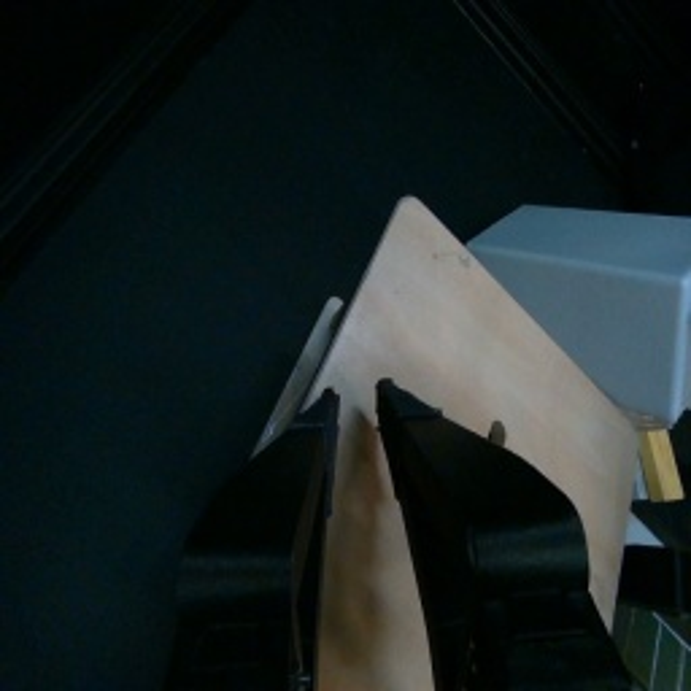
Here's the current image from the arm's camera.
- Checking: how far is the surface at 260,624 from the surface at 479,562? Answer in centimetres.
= 3.7
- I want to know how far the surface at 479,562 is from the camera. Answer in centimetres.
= 7.1
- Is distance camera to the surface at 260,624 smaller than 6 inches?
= Yes
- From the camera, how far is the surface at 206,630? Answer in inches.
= 2.7
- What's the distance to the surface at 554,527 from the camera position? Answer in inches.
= 2.8
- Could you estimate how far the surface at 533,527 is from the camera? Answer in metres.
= 0.072
